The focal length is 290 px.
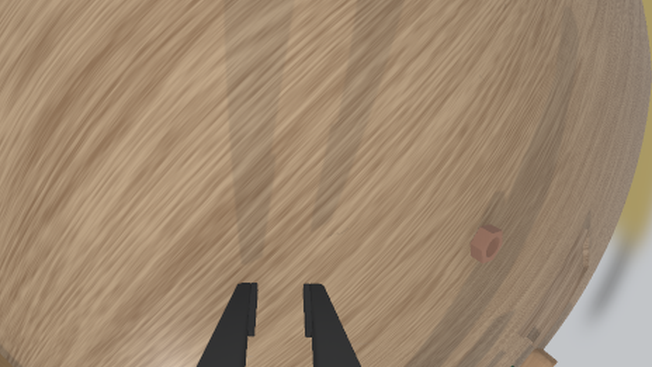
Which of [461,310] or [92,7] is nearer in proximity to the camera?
[92,7]

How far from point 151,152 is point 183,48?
0.112ft

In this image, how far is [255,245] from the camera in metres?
0.103

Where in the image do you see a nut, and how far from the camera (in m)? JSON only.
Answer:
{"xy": [482, 242], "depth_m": 0.150}

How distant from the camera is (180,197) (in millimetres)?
88

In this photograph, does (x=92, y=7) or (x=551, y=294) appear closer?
(x=92, y=7)

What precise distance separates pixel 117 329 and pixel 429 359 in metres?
0.207

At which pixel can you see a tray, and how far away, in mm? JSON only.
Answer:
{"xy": [554, 288], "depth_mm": 267}

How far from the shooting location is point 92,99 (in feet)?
0.219

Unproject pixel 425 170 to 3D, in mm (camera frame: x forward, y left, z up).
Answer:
(125, -44, 5)

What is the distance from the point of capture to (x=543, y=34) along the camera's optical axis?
0.141 metres

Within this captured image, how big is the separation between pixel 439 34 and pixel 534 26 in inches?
3.78

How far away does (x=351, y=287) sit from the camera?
0.423ft

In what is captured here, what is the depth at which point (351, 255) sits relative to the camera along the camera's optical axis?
0.122 metres

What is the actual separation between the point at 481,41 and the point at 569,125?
5.67 inches

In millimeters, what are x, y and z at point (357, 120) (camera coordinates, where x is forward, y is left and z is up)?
(104, -12, 23)

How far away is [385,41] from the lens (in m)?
0.100

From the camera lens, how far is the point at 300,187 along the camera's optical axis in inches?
4.07
